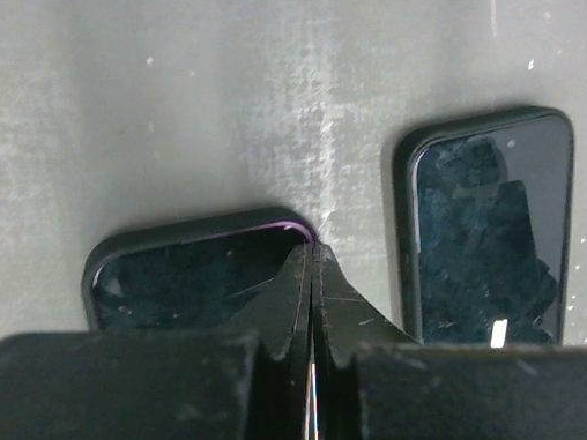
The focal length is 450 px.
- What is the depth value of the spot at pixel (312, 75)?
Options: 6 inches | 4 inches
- 6 inches
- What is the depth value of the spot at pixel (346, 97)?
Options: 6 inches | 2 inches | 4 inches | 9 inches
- 6 inches
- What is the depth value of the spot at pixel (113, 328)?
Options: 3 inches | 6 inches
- 6 inches
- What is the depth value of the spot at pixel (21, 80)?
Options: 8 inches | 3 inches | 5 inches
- 5 inches
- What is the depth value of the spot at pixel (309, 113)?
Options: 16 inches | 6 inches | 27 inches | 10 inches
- 6 inches
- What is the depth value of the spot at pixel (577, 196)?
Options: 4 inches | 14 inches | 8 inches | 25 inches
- 8 inches
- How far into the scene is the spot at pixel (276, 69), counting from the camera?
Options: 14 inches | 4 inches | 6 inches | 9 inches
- 6 inches
